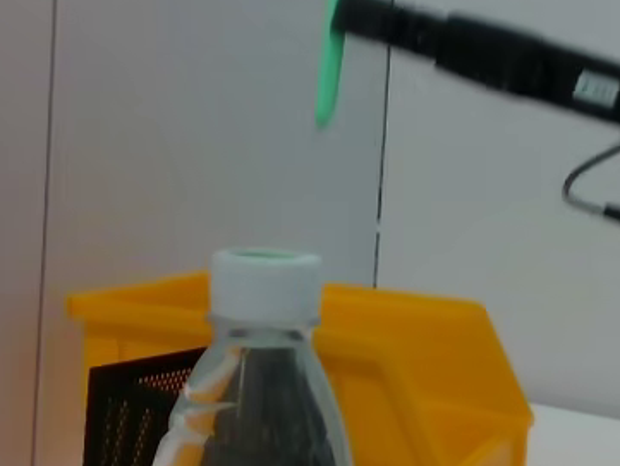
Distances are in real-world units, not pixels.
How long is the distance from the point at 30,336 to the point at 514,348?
1.492 ft

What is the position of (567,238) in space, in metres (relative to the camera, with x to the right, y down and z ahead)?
(0.220, 0.005, 0.888)

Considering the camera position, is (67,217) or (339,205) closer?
(67,217)

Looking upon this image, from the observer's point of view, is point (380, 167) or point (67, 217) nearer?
point (67, 217)

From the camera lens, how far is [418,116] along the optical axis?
0.95 meters

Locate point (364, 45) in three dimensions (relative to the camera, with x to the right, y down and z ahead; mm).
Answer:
(49, -167, 922)

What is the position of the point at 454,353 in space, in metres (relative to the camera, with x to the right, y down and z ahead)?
(0.084, 0.070, 0.607)

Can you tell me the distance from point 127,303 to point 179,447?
0.27 m

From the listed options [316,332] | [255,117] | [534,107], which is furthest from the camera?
[534,107]

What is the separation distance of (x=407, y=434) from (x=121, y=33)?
1.052ft

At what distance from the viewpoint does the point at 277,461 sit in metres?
0.29

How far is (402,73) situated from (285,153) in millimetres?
182

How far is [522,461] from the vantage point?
0.58 meters

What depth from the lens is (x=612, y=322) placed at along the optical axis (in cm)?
87.4

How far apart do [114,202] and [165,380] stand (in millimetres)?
210

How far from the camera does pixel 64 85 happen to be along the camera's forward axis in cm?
61.8

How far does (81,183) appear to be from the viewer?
639 millimetres

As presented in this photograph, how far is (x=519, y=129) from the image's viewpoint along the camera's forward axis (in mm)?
903

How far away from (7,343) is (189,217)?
0.17 meters

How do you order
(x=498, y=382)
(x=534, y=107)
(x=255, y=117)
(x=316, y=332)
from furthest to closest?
(x=534, y=107) → (x=255, y=117) → (x=498, y=382) → (x=316, y=332)

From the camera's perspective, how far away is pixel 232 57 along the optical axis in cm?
75.7

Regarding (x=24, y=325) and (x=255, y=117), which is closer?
(x=24, y=325)

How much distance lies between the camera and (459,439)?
0.60 metres
